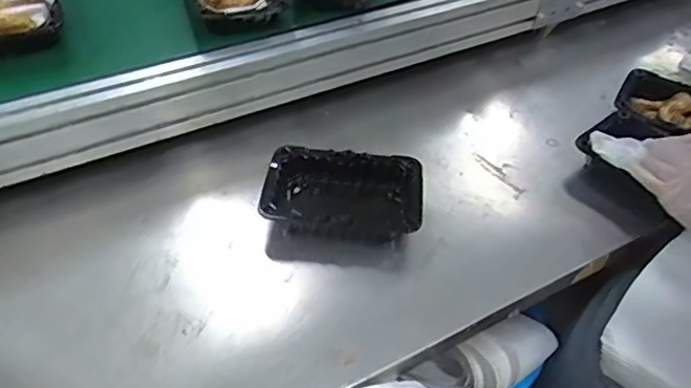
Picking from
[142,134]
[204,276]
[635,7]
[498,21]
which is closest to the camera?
[204,276]

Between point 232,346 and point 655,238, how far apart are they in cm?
53.7

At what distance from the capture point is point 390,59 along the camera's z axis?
908 mm

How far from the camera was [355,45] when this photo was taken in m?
0.859

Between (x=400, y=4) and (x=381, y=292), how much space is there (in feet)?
1.541

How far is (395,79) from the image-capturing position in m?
0.918

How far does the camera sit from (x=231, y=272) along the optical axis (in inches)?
26.28

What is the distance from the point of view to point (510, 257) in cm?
71.9

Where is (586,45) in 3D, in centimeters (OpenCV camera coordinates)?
(46.9, -28.9, 115.1)

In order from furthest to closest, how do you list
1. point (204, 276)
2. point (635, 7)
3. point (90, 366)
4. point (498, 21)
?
point (635, 7) → point (498, 21) → point (204, 276) → point (90, 366)

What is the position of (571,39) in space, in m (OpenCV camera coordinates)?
(0.426, -0.291, 1.113)

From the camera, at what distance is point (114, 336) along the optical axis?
614 mm

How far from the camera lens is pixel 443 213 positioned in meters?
0.755

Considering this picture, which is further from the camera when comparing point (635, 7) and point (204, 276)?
point (635, 7)

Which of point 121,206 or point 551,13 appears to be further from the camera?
point 551,13

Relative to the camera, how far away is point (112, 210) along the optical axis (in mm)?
750

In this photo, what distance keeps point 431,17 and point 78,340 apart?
65.8 centimetres

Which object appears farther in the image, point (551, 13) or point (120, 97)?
point (551, 13)

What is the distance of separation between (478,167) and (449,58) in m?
0.240

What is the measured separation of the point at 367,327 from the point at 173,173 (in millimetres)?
336

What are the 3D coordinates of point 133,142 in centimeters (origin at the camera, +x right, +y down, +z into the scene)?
(-26.7, -6.5, 74.6)

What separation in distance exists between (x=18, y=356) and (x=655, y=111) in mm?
897

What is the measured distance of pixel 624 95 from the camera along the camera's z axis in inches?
36.40
